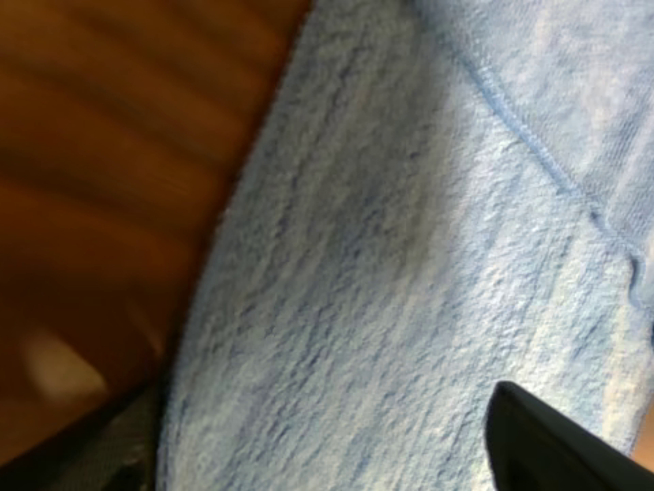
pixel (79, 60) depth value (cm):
7.3
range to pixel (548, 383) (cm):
20.3
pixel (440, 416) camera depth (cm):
16.0
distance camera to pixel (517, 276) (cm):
16.4
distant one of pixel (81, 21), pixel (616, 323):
pixel (616, 323)
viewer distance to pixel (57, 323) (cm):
8.1
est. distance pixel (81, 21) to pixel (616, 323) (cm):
26.1
